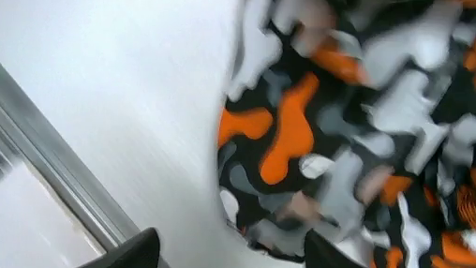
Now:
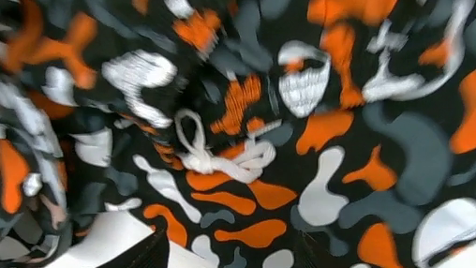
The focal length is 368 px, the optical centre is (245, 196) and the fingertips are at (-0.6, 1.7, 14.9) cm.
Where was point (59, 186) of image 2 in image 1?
[349, 192]
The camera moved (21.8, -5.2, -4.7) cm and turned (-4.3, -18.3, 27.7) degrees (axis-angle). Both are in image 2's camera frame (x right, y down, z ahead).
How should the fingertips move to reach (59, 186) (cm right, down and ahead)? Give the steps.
Match in image 1: (349, 192)
Lens distortion: small
Without the rotation = (349, 192) rotated by (4.3, 18.3, -27.7) degrees = (466, 75)
Disparity in x = 466 - 59 = 407 px
Pixels from centre = 466 - 245 = 221 px
Depth = (focal length * move right - pixels from centre * move ahead) / disparity = (368 * 21.8 - 221 * (-4.7)) / 407 = (8022.4 - (-1038.7)) / 407 = 9061.1 / 407 = 22.3 cm
Right of the camera: about -11.4 cm
Down from the camera: about -0.7 cm
From the fingertips = (right, down, depth) - fingertips = (-11.4, -0.7, 22.3) - (-0.6, 1.7, 14.9) = (-10.8, -2.4, 7.4) cm
Between the fingers? no
